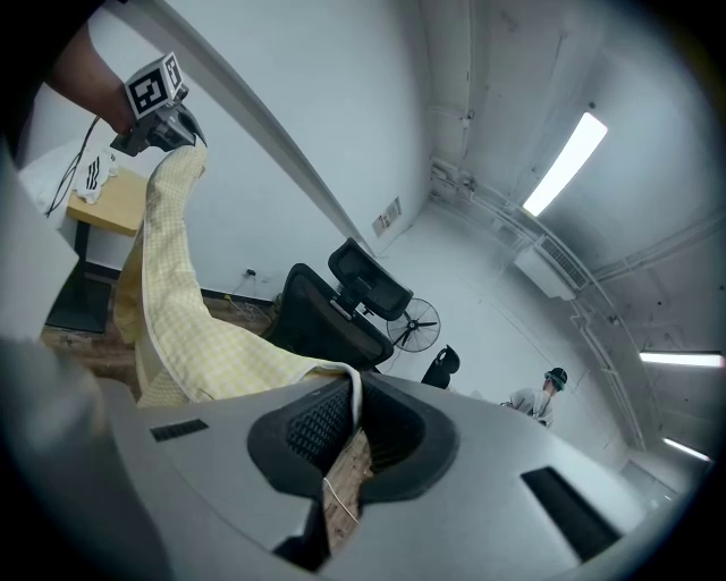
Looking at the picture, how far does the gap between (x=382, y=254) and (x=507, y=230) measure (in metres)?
2.252

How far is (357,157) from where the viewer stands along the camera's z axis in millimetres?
1309

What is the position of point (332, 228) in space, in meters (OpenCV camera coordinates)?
(-0.369, -0.712, 1.959)

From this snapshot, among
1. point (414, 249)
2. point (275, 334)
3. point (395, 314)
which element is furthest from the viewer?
point (414, 249)

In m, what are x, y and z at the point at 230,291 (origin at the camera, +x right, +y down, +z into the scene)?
(-1.321, 0.026, 1.452)

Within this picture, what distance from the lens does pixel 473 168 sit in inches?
73.90

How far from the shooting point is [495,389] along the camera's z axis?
215.7 centimetres

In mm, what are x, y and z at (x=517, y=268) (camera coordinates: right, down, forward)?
(2624, -343, 2333)

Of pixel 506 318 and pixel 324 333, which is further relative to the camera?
pixel 506 318

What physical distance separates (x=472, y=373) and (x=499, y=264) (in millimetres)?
1868

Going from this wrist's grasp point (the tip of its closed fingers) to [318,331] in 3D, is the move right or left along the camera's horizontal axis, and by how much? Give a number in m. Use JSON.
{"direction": "left", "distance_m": 0.181}

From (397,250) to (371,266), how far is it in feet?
8.583

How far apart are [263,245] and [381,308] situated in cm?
136.5

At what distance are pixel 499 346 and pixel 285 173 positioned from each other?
11.657ft

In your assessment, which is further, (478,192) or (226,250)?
(478,192)

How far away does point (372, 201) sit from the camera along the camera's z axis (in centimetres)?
189.6

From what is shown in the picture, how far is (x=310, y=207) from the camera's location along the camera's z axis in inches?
59.98

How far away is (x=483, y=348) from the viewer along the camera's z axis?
2349 millimetres

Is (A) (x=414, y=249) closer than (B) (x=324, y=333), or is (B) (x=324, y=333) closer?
(B) (x=324, y=333)

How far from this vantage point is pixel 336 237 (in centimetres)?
211.7

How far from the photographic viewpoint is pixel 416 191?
2.423 meters

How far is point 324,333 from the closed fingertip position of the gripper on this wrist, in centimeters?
59.7

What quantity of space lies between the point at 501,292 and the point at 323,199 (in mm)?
2962

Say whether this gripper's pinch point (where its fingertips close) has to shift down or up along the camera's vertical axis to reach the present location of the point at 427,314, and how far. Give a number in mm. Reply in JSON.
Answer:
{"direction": "down", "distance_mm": 336}

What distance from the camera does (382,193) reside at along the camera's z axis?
1.922 meters

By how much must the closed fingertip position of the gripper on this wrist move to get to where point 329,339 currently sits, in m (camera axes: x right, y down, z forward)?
(-0.133, 0.157, 0.568)

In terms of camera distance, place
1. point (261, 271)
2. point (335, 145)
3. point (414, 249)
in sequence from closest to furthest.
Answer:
point (335, 145) → point (261, 271) → point (414, 249)
